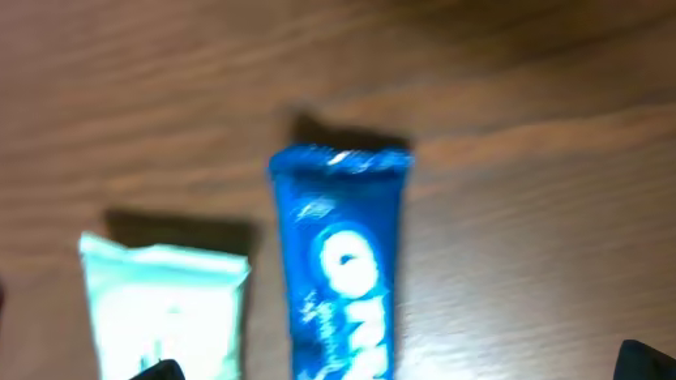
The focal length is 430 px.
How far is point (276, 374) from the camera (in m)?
0.23
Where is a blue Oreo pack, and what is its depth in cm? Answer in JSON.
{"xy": [337, 187], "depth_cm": 18.2}
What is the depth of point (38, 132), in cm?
21.8
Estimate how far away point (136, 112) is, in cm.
21.1
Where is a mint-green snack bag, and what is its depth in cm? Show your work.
Pixel: (163, 287)
Endpoints: (97, 349), (238, 352)
Apparent size = sqrt((238 - 97)^2 + (352 - 349)^2) = 141 px
True size ≈ 7.3 cm
Depth = focal length * true size / apparent size = 430 * 7.3 / 141 = 22.3 cm
